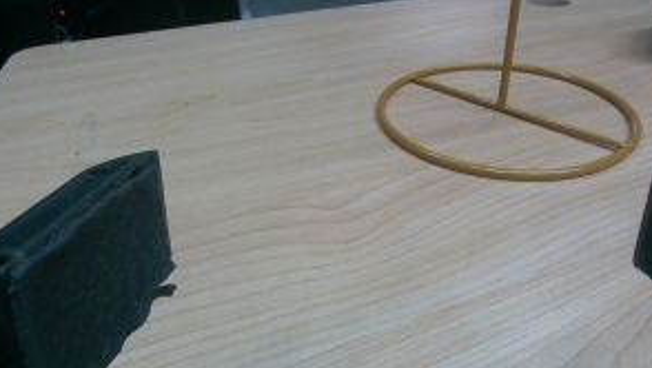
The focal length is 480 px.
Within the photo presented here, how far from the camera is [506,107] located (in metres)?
0.300

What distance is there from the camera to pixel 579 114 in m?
0.293

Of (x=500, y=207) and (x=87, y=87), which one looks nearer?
(x=500, y=207)

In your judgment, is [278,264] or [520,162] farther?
[520,162]

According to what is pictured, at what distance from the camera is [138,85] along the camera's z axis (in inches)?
14.93

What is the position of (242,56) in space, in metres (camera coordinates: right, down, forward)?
(-0.073, -0.112, 0.423)

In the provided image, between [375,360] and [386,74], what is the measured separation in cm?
25.6

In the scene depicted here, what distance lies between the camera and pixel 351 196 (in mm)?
239

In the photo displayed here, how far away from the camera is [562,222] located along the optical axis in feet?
0.691

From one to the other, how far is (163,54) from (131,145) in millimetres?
175

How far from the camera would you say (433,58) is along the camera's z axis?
39.3cm

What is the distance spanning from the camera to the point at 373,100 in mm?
330

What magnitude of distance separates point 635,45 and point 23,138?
47.5 centimetres

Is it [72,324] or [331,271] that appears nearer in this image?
[72,324]

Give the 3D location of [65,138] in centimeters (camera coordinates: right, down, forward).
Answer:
(-16.4, -2.9, 31.2)

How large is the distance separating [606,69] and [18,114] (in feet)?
1.421

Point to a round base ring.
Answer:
[508, 123]

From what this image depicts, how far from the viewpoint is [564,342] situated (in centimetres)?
16.0
